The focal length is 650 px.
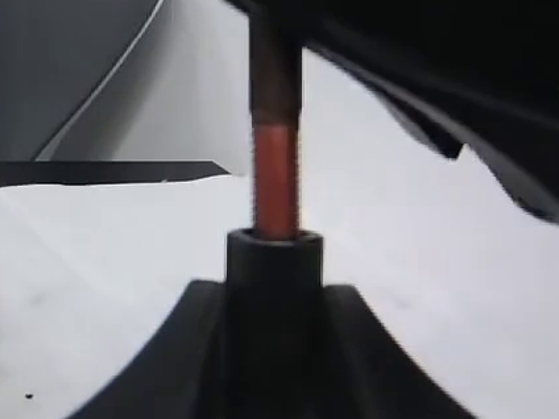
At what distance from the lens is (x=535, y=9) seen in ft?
0.344

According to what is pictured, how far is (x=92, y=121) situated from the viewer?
1.044m

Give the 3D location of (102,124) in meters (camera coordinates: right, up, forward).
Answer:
(-0.286, 0.137, 1.034)

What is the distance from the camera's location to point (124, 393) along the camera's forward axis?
8.1cm

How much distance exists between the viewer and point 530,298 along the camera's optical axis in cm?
70.2

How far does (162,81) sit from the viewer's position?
3.144 ft

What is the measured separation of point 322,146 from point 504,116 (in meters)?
0.718

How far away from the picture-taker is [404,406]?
0.264 ft

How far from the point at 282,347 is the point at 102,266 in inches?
17.59

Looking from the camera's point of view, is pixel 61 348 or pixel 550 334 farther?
pixel 550 334

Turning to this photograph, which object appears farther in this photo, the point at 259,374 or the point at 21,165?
the point at 21,165

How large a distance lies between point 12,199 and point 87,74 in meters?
0.340

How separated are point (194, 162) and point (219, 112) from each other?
85mm

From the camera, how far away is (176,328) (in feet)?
0.320

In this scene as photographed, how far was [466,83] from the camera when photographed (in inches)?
4.12

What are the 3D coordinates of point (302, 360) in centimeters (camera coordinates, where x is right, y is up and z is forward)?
(0.4, -2.5, 11.1)

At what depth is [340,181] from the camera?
811 mm

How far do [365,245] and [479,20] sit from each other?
27.68 inches

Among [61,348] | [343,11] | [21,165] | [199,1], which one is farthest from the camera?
[199,1]

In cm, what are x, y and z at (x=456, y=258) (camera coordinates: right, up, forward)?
(19.7, -5.4, 74.0)

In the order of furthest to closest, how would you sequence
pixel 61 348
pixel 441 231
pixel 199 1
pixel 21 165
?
pixel 199 1
pixel 441 231
pixel 21 165
pixel 61 348

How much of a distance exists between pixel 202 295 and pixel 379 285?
2.076 ft

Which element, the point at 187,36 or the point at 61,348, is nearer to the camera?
the point at 61,348
